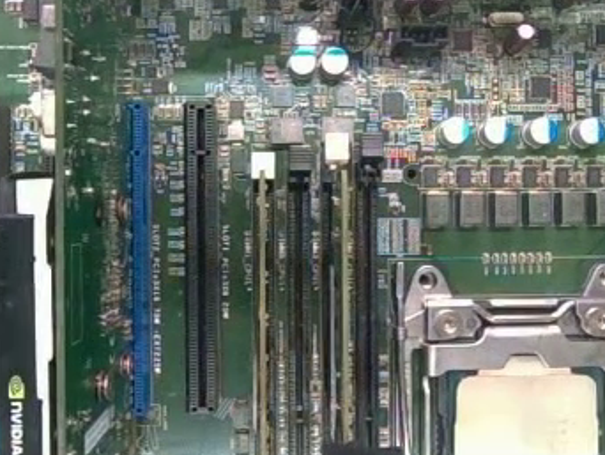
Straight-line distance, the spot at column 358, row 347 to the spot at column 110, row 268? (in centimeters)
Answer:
7.9cm
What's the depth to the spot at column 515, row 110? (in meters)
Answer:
0.213m
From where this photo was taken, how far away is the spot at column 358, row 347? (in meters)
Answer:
0.212m
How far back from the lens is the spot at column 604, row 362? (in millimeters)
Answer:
208mm
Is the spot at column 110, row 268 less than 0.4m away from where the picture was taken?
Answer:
Yes
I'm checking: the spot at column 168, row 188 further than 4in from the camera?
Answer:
Yes
